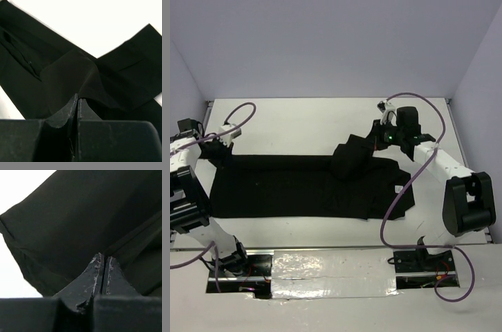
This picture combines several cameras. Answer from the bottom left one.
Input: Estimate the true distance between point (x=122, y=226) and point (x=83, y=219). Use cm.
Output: 3.7 cm.
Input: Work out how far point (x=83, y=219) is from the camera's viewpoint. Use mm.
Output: 206 mm.
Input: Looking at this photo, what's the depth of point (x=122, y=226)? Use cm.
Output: 20.4 cm.
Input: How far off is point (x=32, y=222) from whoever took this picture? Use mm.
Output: 214 mm.
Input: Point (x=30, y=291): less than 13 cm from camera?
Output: No.
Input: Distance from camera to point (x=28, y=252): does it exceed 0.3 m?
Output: No.
